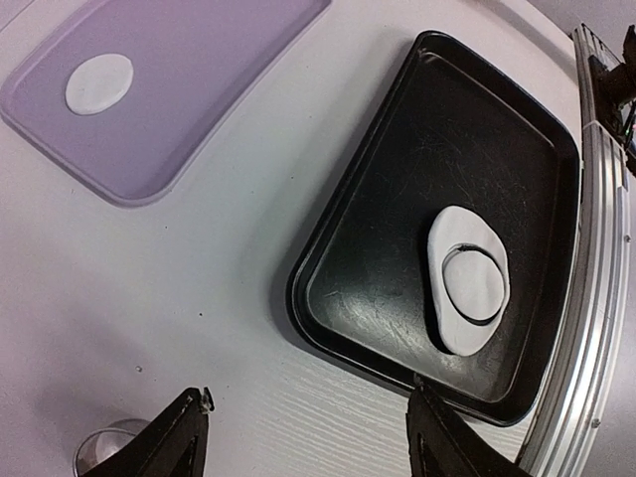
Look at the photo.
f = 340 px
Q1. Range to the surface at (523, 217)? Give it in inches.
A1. Approx. 11.5 in.

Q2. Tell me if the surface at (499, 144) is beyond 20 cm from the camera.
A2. Yes.

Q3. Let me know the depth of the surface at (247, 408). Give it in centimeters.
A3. Approx. 20.6 cm.

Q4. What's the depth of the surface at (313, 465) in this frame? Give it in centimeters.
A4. Approx. 20.3 cm.

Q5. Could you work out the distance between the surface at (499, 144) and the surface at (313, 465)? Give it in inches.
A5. Approx. 13.5 in.

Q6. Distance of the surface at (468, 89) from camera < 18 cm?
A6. No.

